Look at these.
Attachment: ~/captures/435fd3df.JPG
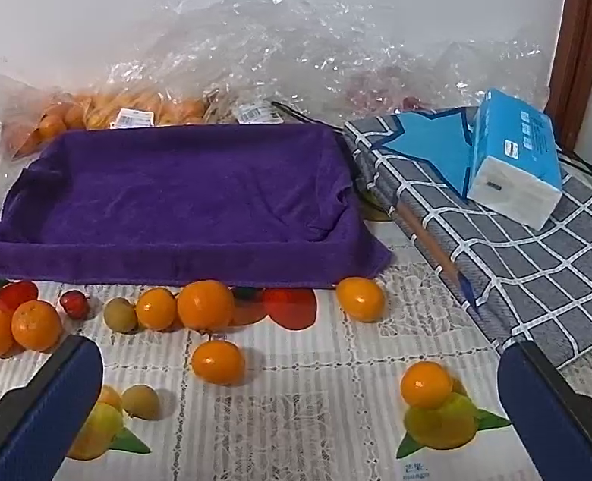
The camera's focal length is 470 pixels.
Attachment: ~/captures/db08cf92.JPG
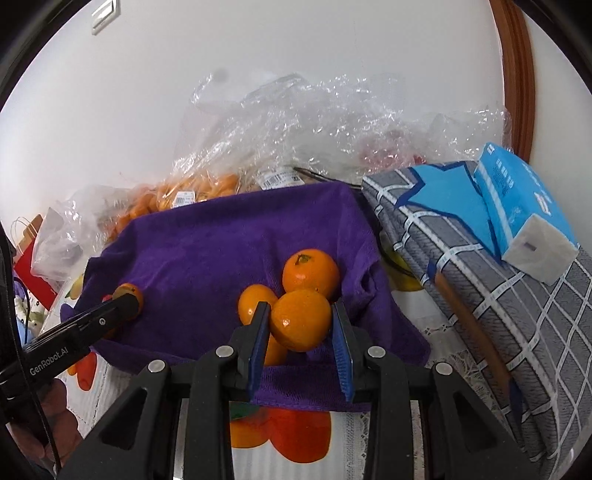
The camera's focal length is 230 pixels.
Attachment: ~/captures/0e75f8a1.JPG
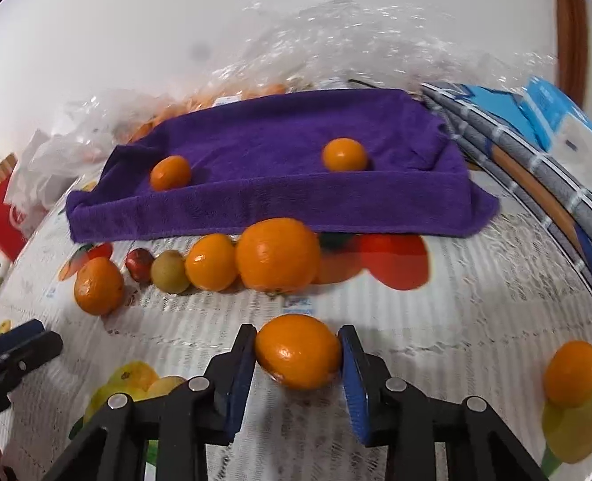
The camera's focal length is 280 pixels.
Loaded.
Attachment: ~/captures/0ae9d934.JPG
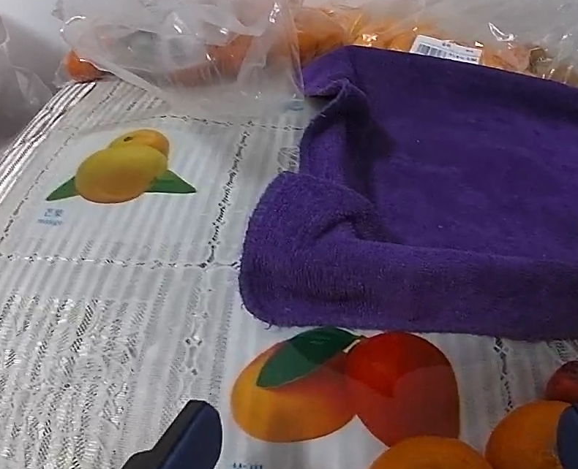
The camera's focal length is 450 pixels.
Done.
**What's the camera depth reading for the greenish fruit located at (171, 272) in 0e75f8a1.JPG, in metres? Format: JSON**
{"value_m": 0.148}

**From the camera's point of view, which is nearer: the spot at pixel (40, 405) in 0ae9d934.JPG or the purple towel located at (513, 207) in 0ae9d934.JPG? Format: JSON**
{"value": "spot at pixel (40, 405) in 0ae9d934.JPG"}

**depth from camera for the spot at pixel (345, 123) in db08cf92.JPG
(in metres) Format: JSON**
{"value_m": 0.304}

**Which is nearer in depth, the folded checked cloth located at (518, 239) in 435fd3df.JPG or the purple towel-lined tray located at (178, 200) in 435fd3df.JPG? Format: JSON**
{"value": "folded checked cloth"}

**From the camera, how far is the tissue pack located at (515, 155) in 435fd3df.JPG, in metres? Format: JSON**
{"value_m": 0.402}

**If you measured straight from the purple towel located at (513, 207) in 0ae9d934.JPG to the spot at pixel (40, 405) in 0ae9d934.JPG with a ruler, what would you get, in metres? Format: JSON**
{"value_m": 0.247}

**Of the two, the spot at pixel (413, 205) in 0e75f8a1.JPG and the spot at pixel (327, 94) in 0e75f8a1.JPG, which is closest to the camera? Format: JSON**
{"value": "spot at pixel (413, 205) in 0e75f8a1.JPG"}

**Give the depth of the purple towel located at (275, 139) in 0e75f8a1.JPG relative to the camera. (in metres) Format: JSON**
{"value_m": 0.287}

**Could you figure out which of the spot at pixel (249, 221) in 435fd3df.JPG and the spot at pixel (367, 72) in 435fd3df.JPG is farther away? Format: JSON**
{"value": "spot at pixel (367, 72) in 435fd3df.JPG"}

